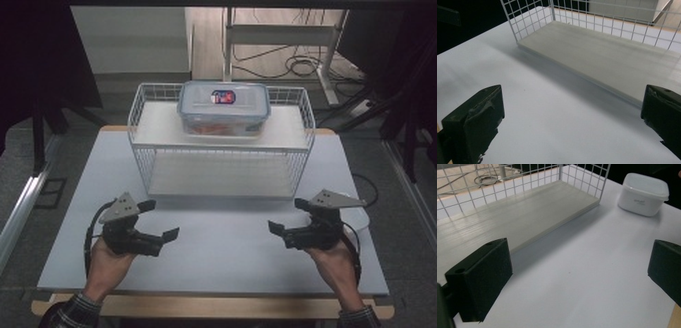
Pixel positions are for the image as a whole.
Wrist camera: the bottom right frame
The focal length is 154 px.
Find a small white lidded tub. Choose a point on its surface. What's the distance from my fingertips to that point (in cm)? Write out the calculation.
Where the fingertips would meet: at (583, 252), depth ≈ 11.2 cm
Small white lidded tub: at (643, 194), depth ≈ 37.1 cm
Ahead = object depth - fingertip depth = 37.1 - 11.2 = 25.9 cm
Right of the fingertips ≈ 17.0 cm
Down from the fingertips ≈ -13.6 cm
Total distance = √(ahead² + right² + down²) = √(25.9² + 17.0² + (-13.6)²) = 33.8 cm
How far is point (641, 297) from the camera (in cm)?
23.9
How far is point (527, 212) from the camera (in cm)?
33.5
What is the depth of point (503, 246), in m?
0.085
